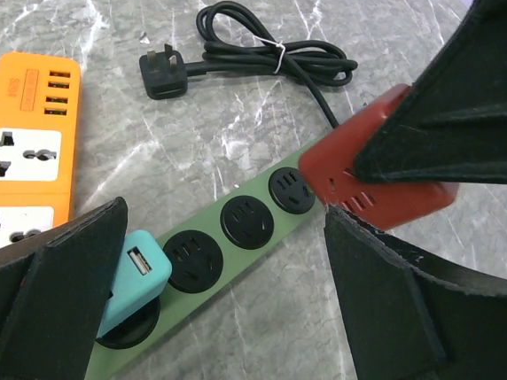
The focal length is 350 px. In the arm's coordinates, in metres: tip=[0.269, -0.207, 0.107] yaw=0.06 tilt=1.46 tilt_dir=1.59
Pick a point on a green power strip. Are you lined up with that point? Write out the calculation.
Green power strip: pixel (177, 304)
Where the gripper would land, going straight down: (189, 257)
Offset right in the picture ≈ -0.004 m
Offset up in the picture ≈ -0.026 m
Picture right, in the arm's axes = (cos(yaw), sin(yaw)) = (cos(0.06), sin(0.06)) = (0.998, 0.060)
Picture up, in the arm's axes = (-sin(yaw), cos(yaw)) = (-0.060, 0.998)
Move = offset right * picture right + offset up * picture up = -0.004 * (0.998, 0.060) + (-0.026) * (-0.060, 0.998) = (-0.002, -0.026) m
Target = tip + move = (0.269, -0.207) + (-0.002, -0.026) = (0.267, -0.233) m
Length of the move = sqrt((-0.002)^2 + (-0.026)^2) = 0.026 m
Lined up (within 0.02 m)? 0.026 >= 0.02, so no
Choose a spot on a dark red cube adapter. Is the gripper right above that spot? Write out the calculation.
Dark red cube adapter: pixel (387, 206)
Where the gripper would land, going straight down: (189, 257)
Offset right in the picture ≈ 0.077 m
Offset up in the picture ≈ 0.009 m
Picture right, in the arm's axes = (cos(yaw), sin(yaw)) = (cos(0.06), sin(0.06)) = (0.998, 0.060)
Picture up, in the arm's axes = (-sin(yaw), cos(yaw)) = (-0.060, 0.998)
Move = offset right * picture right + offset up * picture up = 0.077 * (0.998, 0.060) + 0.009 * (-0.060, 0.998) = (0.076, 0.014) m
Target = tip + move = (0.269, -0.207) + (0.076, 0.014) = (0.345, -0.193) m
Length of the move = sqrt(0.076^2 + 0.014^2) = 0.077 m
Lined up (within 0.02 m)? 0.077 >= 0.02, so no
